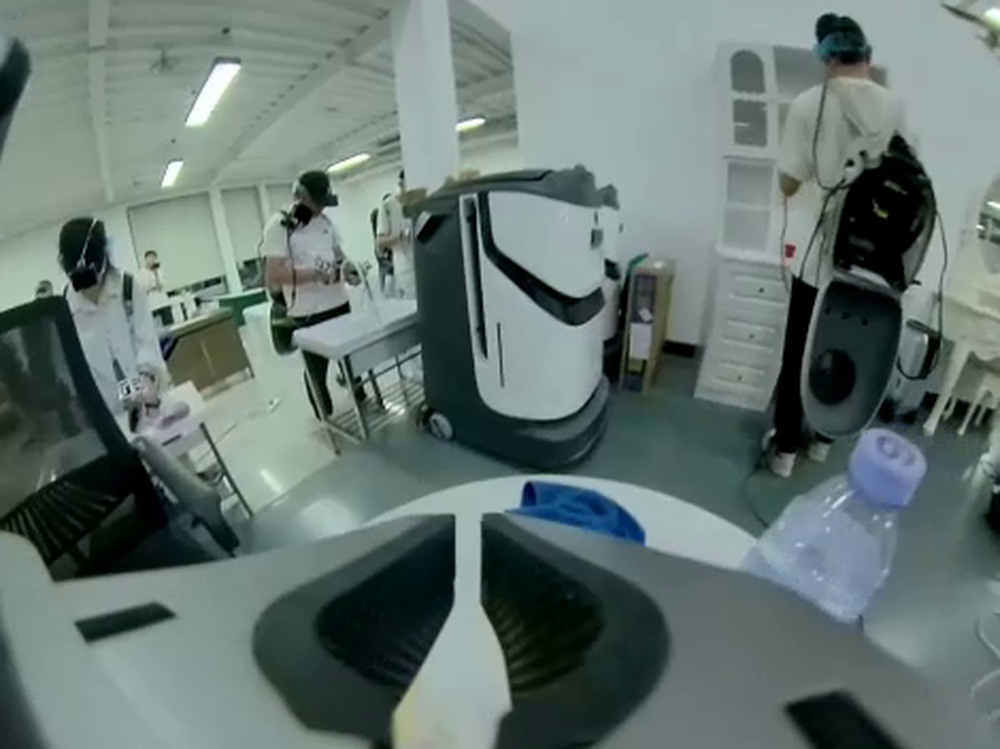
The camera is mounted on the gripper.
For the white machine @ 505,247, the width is 66.0 cm.
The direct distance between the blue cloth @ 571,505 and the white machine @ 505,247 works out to 82.9 cm.
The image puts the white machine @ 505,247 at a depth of 94.7 cm.
